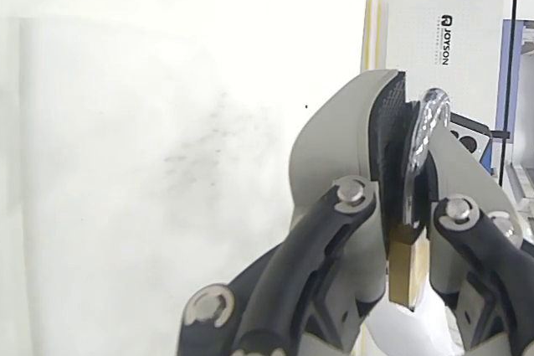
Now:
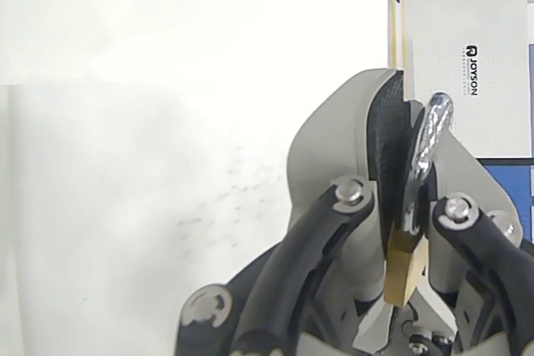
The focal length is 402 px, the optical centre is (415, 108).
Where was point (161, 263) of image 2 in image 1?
[147, 195]
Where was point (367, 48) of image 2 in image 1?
[345, 10]
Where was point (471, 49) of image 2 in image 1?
[446, 18]
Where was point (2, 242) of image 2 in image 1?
[9, 163]
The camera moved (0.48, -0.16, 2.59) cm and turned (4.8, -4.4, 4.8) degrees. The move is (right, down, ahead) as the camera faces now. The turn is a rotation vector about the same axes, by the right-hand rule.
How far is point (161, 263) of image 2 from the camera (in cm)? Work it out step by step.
Match in image 1: (147, 195)
Lens distortion: too large to triangulate
Depth ≈ 23.3 cm
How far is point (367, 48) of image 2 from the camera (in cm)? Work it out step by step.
Match in image 1: (345, 10)
Lens distortion: small
Without the rotation = (345, 10) rotated by (-4.8, 4.4, -4.8) degrees = (371, 51)
Shift in x = 371 - 367 = 4 px, too small to triangulate
Depth ≈ 60.0 cm
